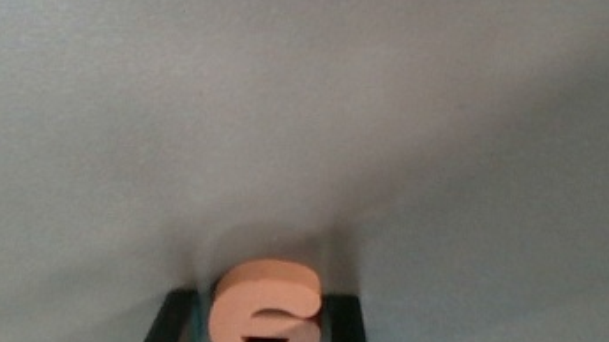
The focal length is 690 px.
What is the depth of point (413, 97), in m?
0.139
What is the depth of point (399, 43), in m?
0.136
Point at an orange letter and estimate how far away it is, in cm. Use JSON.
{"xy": [265, 318], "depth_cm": 14.7}
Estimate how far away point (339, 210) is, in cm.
14.8
